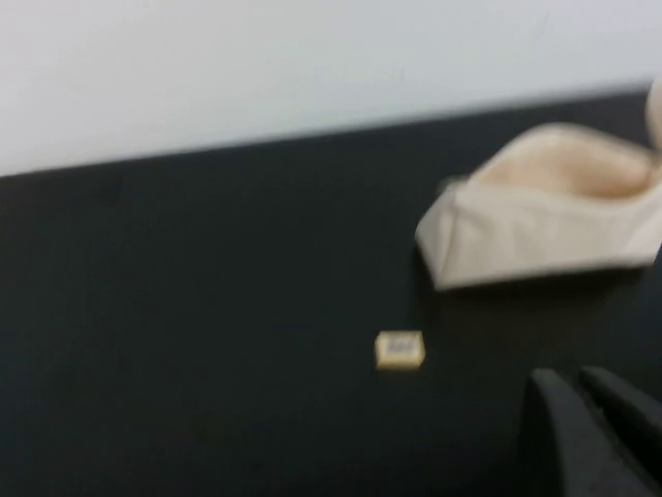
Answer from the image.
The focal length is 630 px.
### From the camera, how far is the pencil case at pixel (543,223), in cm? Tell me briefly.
Roughly 45 centimetres.

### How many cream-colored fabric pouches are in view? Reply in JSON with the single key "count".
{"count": 1}

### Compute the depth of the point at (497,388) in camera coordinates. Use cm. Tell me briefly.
It's roughly 45 centimetres from the lens.

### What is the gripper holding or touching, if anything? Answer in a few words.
Nothing

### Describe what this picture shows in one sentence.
A small pale yellow block and an open cream-colored fabric pouch sit on a black surface in front of a pale wall, with part of a dark gripper at the lower right.

